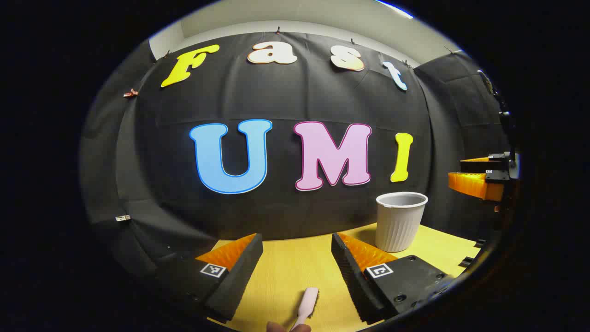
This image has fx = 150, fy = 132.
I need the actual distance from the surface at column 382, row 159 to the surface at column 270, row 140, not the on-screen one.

494 mm.

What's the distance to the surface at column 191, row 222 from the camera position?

494 mm.

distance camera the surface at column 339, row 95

504 mm.

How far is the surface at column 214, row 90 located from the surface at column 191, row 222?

631 mm.

